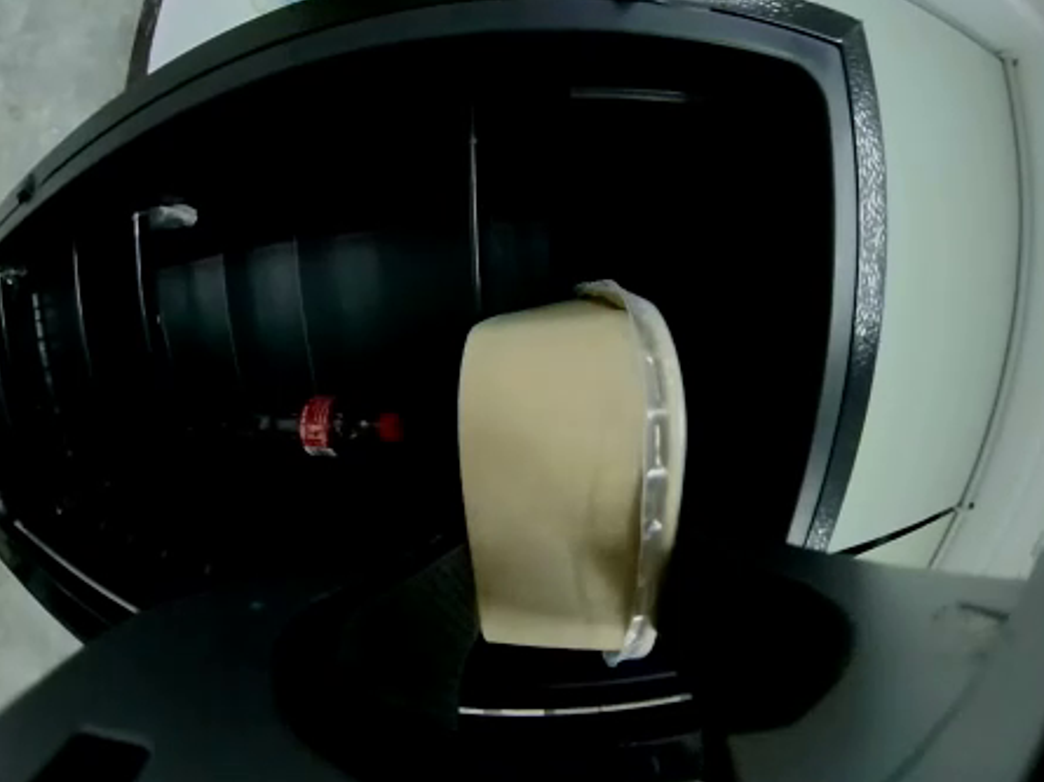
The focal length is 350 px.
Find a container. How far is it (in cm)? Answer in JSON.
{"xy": [557, 470], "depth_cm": 7.6}
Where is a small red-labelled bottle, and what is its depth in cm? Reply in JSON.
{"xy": [327, 428], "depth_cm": 29.1}
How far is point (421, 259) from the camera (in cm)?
38.9
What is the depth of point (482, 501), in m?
0.08
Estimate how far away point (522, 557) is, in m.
0.08
